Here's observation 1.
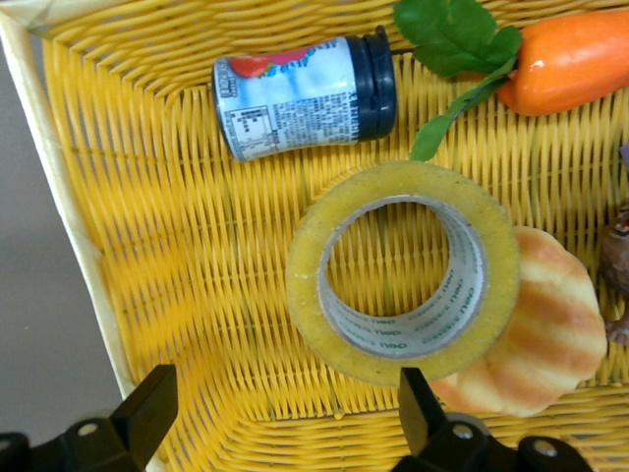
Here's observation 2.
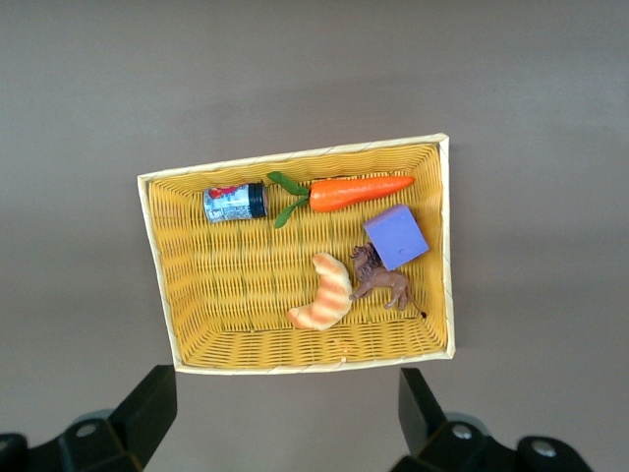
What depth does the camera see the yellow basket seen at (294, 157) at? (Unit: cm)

Roughly 46.7cm.

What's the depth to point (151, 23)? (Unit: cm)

Roughly 51.3cm.

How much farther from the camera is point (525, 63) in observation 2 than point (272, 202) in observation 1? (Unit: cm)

26.6cm.

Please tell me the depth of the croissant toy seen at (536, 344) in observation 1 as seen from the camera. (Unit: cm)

Roughly 20.9cm.

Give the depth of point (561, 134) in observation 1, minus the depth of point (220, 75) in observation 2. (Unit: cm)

-30.9cm.

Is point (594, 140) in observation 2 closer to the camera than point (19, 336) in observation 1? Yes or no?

No.

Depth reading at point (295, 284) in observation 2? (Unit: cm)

Roughly 56.1cm.

